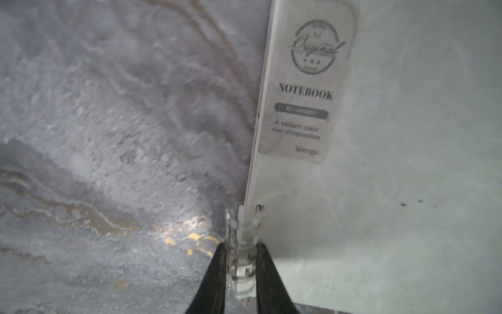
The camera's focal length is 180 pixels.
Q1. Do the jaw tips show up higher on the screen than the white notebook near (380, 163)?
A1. no

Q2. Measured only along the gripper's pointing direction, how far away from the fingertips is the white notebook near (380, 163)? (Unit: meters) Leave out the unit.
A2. 0.010

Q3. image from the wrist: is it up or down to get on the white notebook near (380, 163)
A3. up

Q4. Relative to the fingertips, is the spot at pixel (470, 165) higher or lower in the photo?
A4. higher

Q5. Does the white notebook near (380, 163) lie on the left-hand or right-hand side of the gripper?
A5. right

